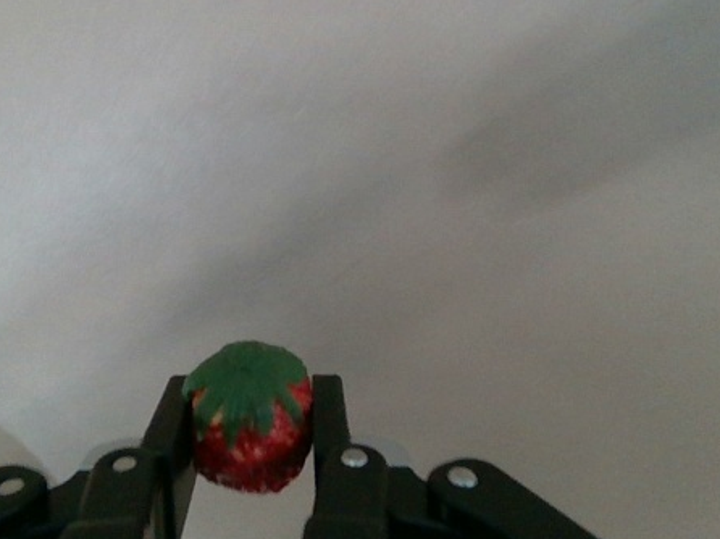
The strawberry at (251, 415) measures 0.027 m across.
